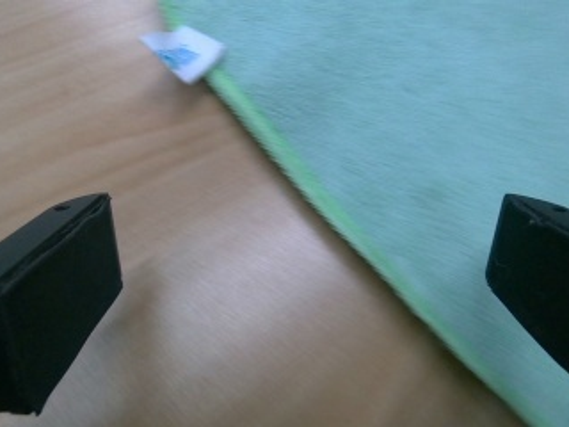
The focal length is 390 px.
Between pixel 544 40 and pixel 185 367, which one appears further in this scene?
pixel 544 40

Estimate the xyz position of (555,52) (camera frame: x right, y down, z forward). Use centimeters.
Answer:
(11.4, -6.8, 16.2)

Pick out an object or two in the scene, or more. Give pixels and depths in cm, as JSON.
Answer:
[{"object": "small white care label", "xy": [182, 52], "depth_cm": 14.6}]

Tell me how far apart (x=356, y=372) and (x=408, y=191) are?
6.0cm

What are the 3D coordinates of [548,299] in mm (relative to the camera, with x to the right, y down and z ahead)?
(51, 17, 74)

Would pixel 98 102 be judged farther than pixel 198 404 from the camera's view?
Yes

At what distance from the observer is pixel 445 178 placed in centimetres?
13.2

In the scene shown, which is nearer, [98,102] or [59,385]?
[59,385]

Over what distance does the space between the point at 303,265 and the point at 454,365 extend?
0.162 ft

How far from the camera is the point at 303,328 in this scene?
0.352 ft

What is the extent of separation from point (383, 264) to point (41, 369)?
8.9cm

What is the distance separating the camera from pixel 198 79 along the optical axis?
14.3cm

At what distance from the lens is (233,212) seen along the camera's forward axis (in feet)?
0.40

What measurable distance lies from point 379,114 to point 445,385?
91mm

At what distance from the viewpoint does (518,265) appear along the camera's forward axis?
0.08 m

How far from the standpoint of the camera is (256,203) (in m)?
0.12

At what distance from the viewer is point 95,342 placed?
10.2 centimetres

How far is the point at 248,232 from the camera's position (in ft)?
0.39
